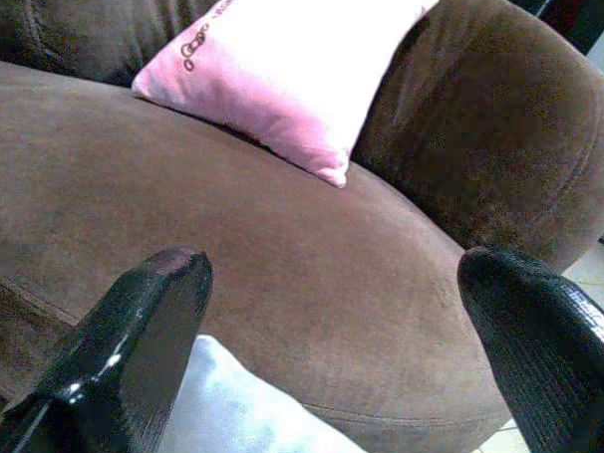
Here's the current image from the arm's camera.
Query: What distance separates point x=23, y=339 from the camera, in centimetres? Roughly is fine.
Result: 30 centimetres
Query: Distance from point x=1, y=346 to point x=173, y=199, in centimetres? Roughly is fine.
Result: 17 centimetres
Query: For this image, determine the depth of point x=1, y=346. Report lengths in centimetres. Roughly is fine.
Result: 32 centimetres
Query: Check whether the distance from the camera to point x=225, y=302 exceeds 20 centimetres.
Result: yep
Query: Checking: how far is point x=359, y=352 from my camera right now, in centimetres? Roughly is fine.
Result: 31 centimetres
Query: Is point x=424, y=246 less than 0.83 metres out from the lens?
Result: yep
